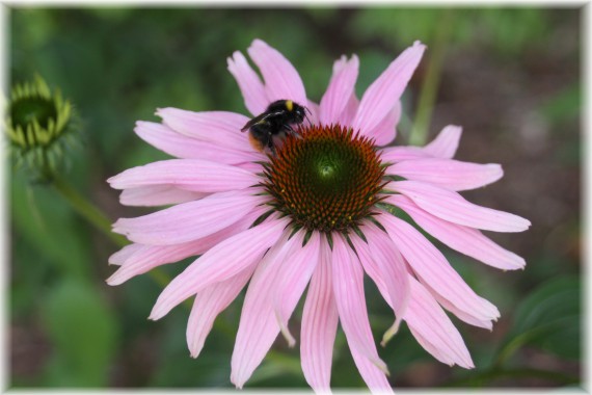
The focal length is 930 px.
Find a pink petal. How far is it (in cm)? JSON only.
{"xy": [176, 251], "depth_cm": 21.7}
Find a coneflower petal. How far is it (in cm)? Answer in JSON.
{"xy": [189, 218], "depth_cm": 21.5}
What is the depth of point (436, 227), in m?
0.224
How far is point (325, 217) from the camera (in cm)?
22.8
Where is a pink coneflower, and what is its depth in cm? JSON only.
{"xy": [314, 220], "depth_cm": 22.9}
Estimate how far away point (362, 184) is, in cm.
23.1
